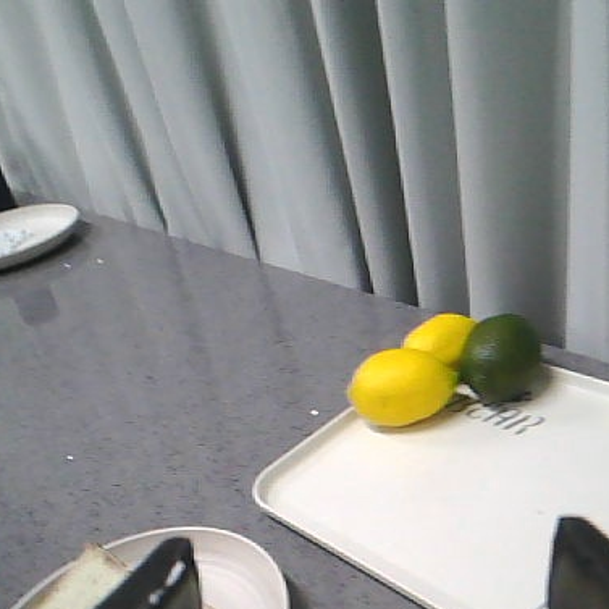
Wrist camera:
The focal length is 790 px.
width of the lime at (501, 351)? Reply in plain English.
The lime at (501, 351) is roughly 6.3 cm across.
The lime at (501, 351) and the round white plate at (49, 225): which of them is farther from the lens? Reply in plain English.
Measured from the camera, the farther of the lime at (501, 351) and the round white plate at (49, 225) is the round white plate.
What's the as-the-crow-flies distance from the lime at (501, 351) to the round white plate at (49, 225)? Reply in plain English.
The actual distance between the lime at (501, 351) and the round white plate at (49, 225) is close to 85.5 cm.
